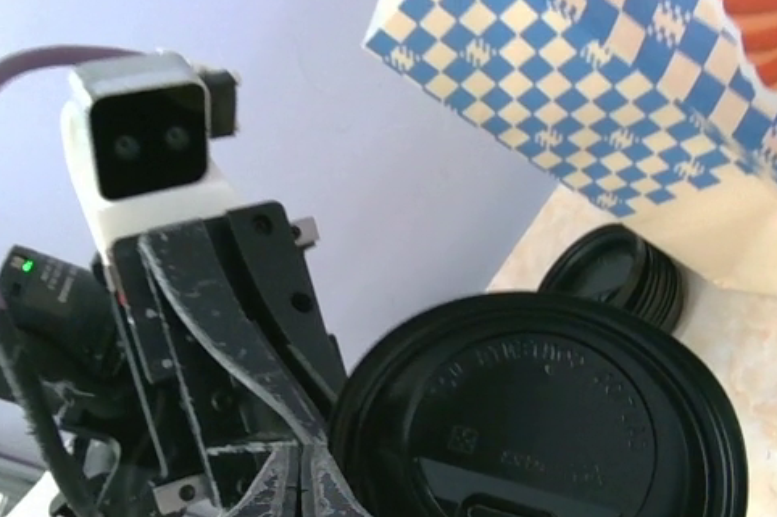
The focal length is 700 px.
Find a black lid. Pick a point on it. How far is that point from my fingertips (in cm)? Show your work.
Where the fingertips would meet: at (302, 460), depth ≈ 14.9 cm
Black lid: at (536, 438), depth ≈ 16.3 cm
Forward = object depth - fingertip depth = 16.3 - 14.9 = 1.4 cm
Right of the fingertips ≈ 5.4 cm
Down from the fingertips ≈ -0.3 cm
Total distance = √(forward² + right² + down²) = √(1.4² + 5.4² + (-0.3)²) = 5.6 cm
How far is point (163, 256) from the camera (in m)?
0.228
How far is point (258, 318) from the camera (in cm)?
22.9
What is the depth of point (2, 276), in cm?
28.9
